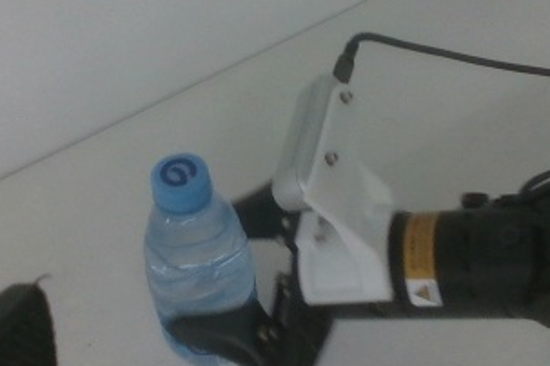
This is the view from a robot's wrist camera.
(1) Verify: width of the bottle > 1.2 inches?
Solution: yes
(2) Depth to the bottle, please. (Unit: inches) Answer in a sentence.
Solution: The camera is separated from the bottle by 17.6 inches.
